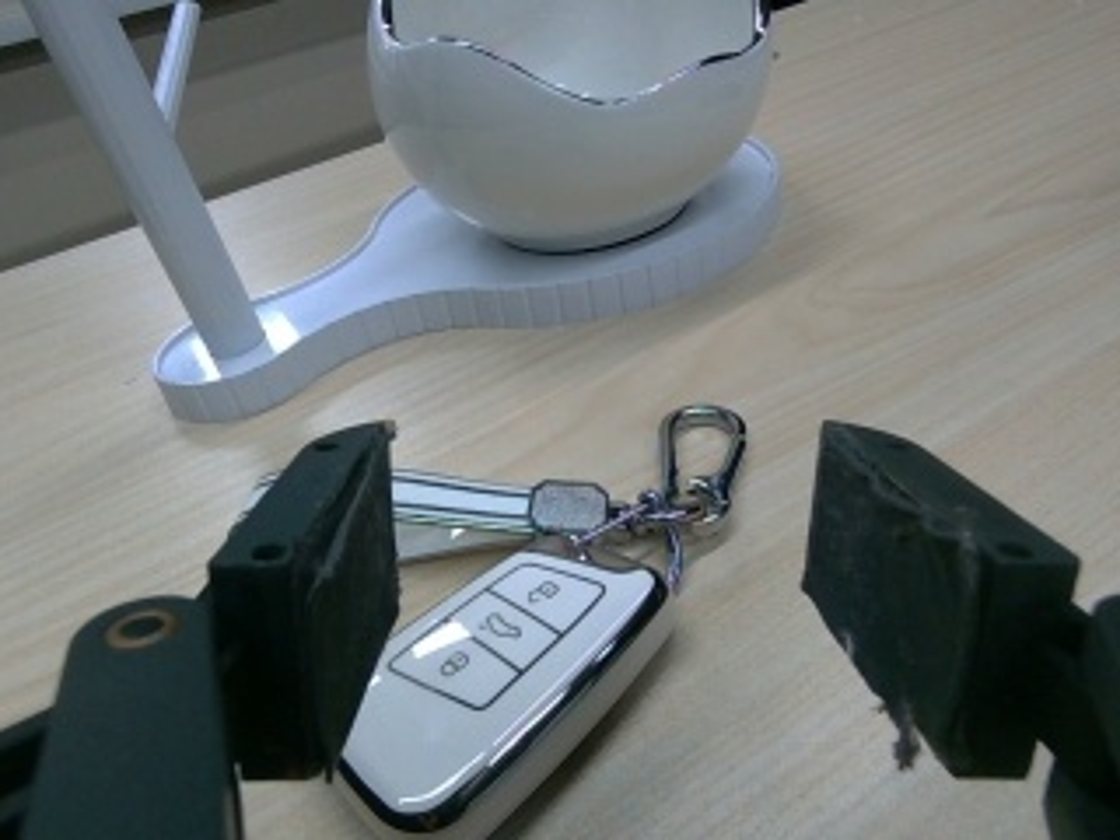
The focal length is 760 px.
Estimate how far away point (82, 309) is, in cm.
34.9
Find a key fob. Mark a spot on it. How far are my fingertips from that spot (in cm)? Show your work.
Where the fingertips would meet: at (607, 470), depth ~ 11.4 cm
Key fob: at (509, 670), depth ~ 13.4 cm
Forward = object depth - fingertip depth = 13.4 - 11.4 = 2.0 cm
Right of the fingertips ~ -1.5 cm
Down from the fingertips ~ 3.7 cm
Straight-line distance = sqrt(forward**2 + right**2 + down**2) = sqrt(2.0**2 + (-1.5)**2 + 3.7**2) = 4.5 cm
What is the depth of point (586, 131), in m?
0.214
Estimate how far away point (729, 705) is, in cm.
13.7
